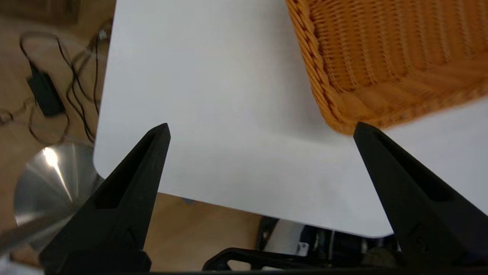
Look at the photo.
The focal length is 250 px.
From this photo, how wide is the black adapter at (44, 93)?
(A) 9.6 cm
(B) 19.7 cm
(A) 9.6 cm
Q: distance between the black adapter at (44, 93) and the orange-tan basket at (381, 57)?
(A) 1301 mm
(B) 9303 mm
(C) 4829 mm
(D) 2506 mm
(A) 1301 mm
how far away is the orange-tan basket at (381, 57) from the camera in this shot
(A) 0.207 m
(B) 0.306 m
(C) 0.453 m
(B) 0.306 m
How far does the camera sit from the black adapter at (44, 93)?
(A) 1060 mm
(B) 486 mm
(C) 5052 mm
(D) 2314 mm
(A) 1060 mm
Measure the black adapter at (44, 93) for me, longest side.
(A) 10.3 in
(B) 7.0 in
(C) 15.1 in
(A) 10.3 in
